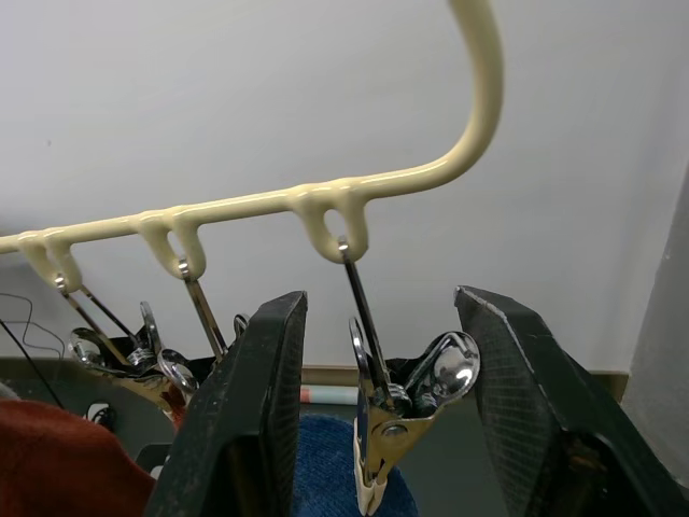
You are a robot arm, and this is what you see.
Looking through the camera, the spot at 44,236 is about 5.7 in away.
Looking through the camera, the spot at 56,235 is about 5.7 in away.
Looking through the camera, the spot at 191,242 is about 5.3 in away.
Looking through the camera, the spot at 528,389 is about 2.6 in away.
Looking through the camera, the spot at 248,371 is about 2.7 in away.
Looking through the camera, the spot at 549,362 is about 2.7 in away.
